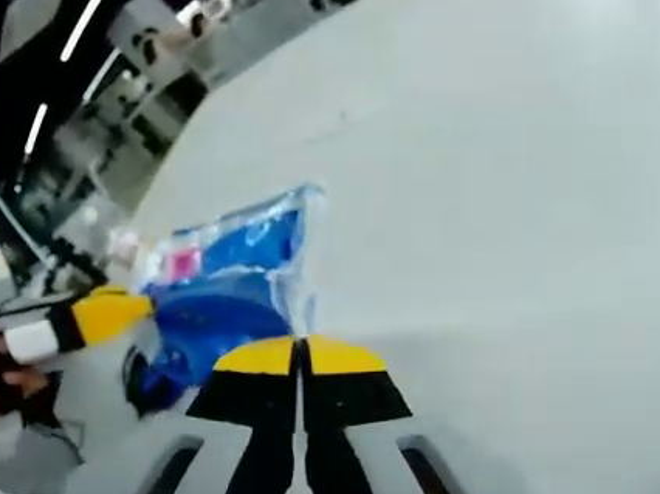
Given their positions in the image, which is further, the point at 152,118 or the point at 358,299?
the point at 152,118

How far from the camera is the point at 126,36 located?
318.1 centimetres

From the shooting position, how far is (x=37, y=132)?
3.111m

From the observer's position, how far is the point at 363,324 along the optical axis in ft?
0.859

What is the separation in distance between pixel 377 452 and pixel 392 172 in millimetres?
302

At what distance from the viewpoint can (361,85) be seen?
1.503ft

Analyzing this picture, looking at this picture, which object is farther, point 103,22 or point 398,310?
point 103,22

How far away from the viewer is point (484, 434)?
6.52 inches

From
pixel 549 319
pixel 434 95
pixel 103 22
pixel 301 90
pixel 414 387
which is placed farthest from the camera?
pixel 103 22

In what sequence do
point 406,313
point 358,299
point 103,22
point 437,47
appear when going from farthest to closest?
point 103,22 → point 437,47 → point 358,299 → point 406,313

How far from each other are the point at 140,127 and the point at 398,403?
492.9 cm

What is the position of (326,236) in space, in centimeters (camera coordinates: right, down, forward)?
(-0.4, -1.1, 33.7)

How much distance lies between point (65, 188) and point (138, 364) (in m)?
5.002

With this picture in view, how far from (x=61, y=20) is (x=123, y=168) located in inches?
92.91

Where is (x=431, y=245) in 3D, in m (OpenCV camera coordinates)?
(0.084, 0.001, 0.263)

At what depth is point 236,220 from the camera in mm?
182

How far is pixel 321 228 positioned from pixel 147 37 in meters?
3.588

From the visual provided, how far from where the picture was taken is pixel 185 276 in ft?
0.567

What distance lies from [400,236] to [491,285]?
97 mm

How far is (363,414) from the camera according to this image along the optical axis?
0.071 m

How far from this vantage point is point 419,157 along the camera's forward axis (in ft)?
1.042

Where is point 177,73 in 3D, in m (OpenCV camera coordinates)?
(-1.548, -1.742, 2.743)

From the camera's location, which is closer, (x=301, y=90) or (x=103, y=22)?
(x=301, y=90)
